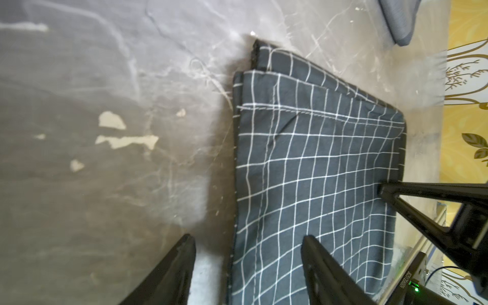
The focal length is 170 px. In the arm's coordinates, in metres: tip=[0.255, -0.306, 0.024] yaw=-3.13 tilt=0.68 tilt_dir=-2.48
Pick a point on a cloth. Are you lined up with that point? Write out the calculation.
Cloth: pixel (316, 158)
Where the gripper would land if it went straight down: (237, 236)
Offset right in the image ≈ 0.074 m
Offset up in the image ≈ 0.038 m
Image right, in the arm's axes = (cos(yaw), sin(yaw)) = (cos(-3.13), sin(-3.13)) = (-1.000, -0.012)
Image up, in the arm's axes = (-sin(yaw), cos(yaw)) = (0.012, -1.000)
Move = offset right * image right + offset up * image up = 0.074 * (-1.000, -0.012) + 0.038 * (0.012, -1.000) = (-0.074, -0.039) m
Goal = tip + move = (0.255, -0.306) + (-0.074, -0.039) = (0.181, -0.345) m
Length of the move = sqrt((-0.074)^2 + (-0.039)^2) = 0.084 m
Lined up (within 0.02 m)? 0.084 >= 0.02, so no
